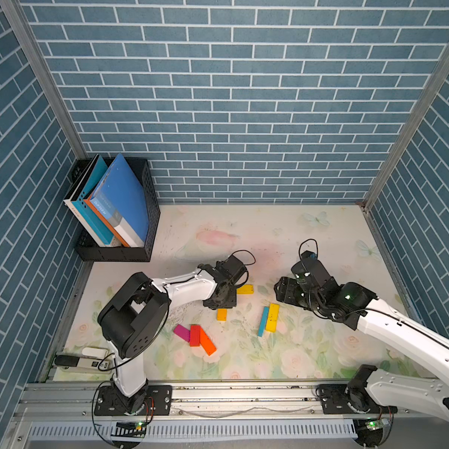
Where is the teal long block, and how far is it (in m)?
(264, 316), 0.882 m
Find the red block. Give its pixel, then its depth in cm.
(195, 337), 84.3 cm
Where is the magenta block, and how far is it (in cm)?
(179, 330), 87.2 cm
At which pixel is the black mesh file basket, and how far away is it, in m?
(87, 246), 1.053 m
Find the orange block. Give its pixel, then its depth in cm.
(206, 343), 85.1 cm
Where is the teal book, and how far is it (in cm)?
(75, 199), 81.4 cm
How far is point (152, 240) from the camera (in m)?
1.092
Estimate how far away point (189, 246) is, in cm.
109.6
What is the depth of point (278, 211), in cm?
123.2
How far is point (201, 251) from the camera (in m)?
1.083
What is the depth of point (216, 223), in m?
1.168
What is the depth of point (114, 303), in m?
0.509
